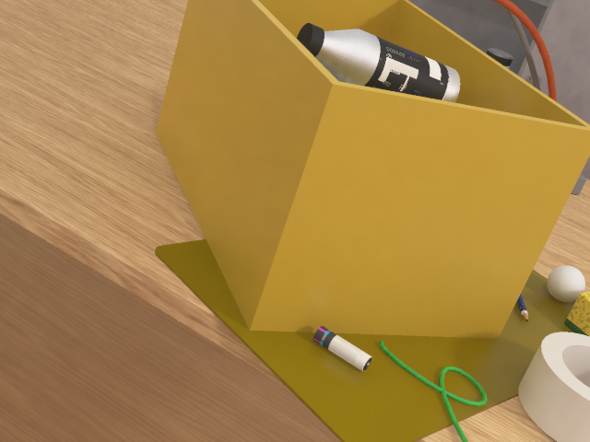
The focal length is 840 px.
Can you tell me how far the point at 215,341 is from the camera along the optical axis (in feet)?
2.33

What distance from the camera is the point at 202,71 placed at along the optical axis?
85.9 centimetres

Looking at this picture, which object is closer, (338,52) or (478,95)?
(338,52)

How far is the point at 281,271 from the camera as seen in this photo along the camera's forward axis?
671 mm

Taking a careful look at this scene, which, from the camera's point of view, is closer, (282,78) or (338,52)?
(282,78)

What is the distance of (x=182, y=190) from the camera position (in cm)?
88.1

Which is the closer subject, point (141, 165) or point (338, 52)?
point (338, 52)

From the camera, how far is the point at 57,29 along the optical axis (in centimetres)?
122.2

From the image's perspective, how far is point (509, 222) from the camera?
730mm

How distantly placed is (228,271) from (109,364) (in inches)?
42.55

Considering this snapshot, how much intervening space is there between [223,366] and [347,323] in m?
1.17

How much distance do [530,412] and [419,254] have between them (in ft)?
0.53

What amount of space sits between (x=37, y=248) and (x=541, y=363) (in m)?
1.58

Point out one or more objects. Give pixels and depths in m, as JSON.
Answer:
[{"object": "battery", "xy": [342, 348], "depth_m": 0.690}]

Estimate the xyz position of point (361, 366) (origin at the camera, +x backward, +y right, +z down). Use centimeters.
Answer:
(-68.2, 5.4, 11.8)

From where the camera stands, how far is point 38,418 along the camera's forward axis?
1551 mm

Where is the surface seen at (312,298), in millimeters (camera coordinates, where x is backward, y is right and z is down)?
(-698, 14, 65)

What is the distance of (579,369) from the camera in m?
0.75
